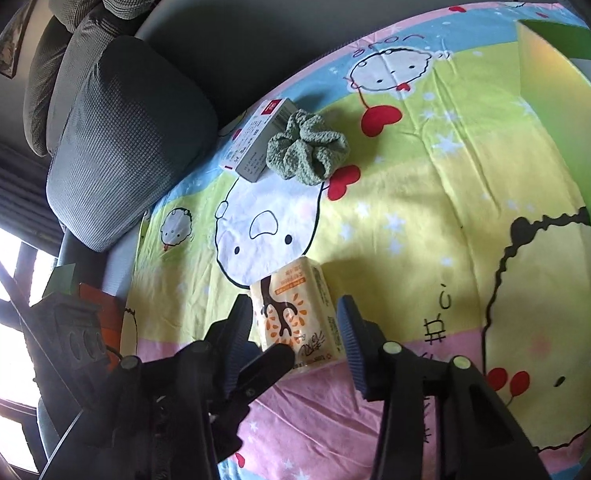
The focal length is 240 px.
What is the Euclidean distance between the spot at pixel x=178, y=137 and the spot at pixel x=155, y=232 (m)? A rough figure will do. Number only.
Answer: 0.17
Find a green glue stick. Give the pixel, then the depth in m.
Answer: green glue stick not found
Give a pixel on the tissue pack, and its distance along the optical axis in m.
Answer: x=295, y=318, 0.14 metres
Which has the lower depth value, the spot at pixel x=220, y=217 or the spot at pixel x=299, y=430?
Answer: spot at pixel x=299, y=430
